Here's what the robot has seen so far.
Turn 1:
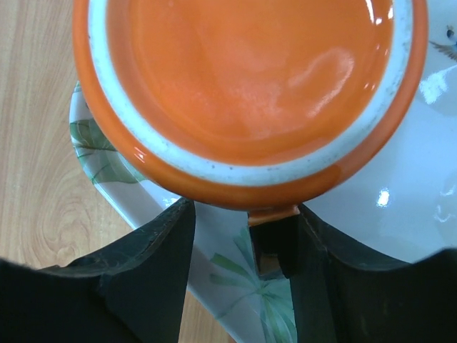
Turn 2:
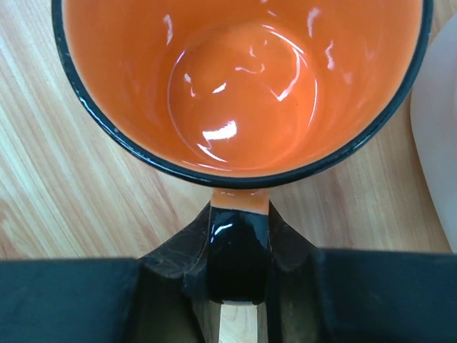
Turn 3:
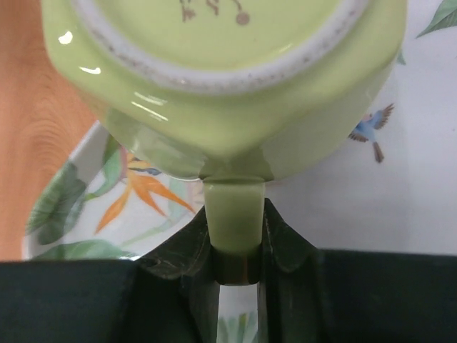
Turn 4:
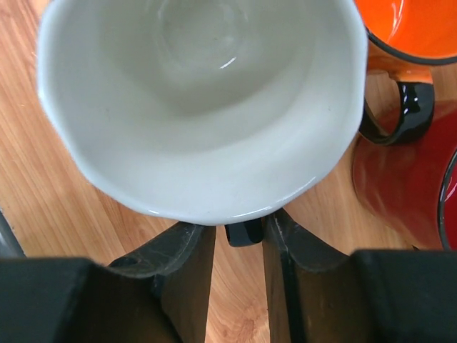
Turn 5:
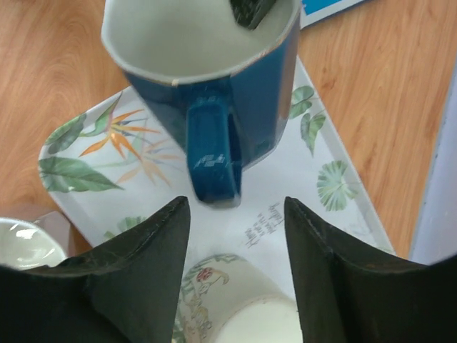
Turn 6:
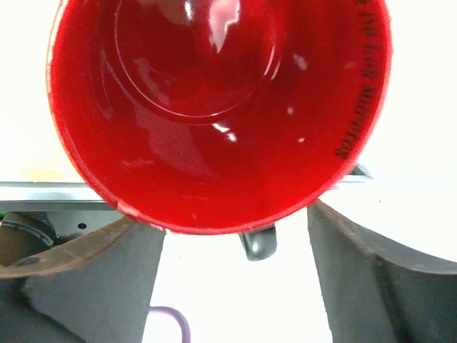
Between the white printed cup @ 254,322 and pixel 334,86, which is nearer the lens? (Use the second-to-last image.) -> white printed cup @ 254,322
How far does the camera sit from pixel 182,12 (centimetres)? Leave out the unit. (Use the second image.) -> 13.4
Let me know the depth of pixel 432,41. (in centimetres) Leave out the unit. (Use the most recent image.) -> 22.7
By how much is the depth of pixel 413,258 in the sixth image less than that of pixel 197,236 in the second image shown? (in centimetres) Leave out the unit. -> 2.1
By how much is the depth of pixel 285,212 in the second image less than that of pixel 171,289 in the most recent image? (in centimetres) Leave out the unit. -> 12.5
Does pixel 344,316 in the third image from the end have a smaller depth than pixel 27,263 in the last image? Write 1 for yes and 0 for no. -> 1
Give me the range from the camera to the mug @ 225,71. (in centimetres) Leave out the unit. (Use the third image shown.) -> 5.7
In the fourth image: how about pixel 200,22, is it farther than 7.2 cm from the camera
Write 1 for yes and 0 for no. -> 1
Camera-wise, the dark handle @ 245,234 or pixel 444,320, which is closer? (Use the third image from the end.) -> pixel 444,320
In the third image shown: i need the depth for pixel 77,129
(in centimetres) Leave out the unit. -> 18.0
